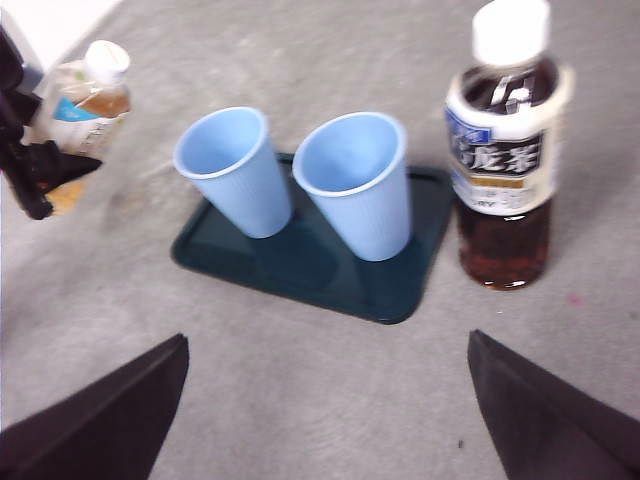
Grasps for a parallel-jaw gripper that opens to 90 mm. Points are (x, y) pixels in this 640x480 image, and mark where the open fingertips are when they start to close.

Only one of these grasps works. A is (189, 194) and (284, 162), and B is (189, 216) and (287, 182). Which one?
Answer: A

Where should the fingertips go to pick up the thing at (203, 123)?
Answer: [[188, 190], [282, 165]]

